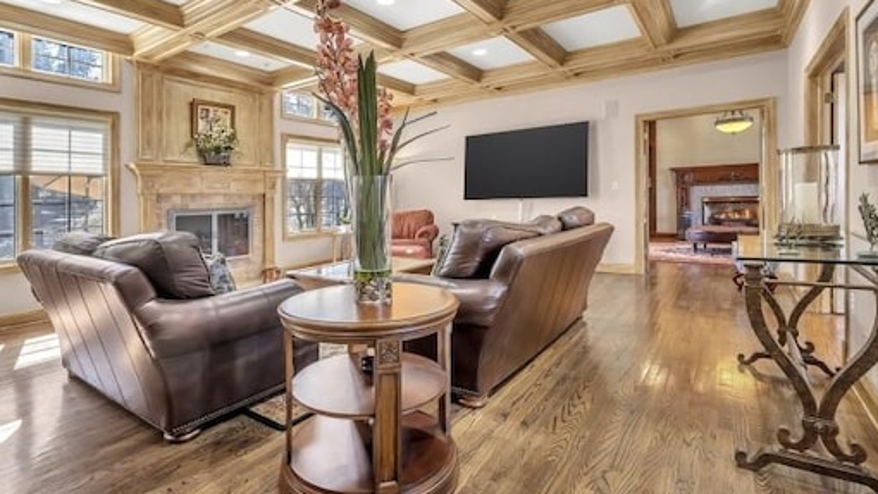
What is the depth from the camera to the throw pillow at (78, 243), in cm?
247.7
